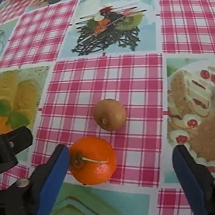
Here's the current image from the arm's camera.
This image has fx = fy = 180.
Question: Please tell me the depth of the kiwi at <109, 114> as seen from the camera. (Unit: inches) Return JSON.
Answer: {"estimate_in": 5.3}

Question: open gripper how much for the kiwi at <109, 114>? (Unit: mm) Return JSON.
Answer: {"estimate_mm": 27}

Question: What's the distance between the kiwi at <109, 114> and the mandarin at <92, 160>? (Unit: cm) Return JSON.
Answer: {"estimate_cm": 3.8}

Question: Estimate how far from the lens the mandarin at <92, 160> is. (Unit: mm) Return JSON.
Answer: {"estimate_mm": 114}

